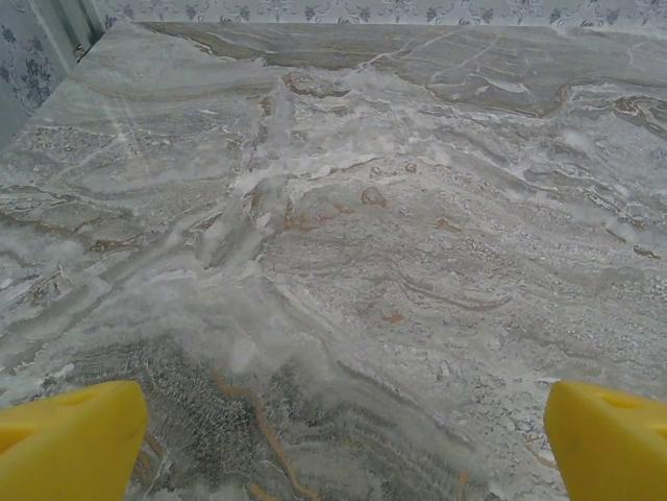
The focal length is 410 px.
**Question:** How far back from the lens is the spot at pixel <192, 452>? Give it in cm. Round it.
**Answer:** The range from the camera to the spot at pixel <192, 452> is 15 cm.

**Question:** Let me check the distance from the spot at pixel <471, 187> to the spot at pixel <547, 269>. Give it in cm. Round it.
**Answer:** The Euclidean distance from the spot at pixel <471, 187> to the spot at pixel <547, 269> measures 6 cm.

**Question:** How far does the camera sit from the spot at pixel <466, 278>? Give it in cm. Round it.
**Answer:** From the viewpoint of this photo, the spot at pixel <466, 278> is 19 cm away.

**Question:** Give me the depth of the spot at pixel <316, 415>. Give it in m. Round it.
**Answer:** Measured from the camera, the spot at pixel <316, 415> is 0.15 m away.

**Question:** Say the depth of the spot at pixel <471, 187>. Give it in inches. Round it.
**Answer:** Along the camera's viewing axis, the spot at pixel <471, 187> is 9 in out.

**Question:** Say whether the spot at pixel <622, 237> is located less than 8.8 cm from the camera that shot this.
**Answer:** No.

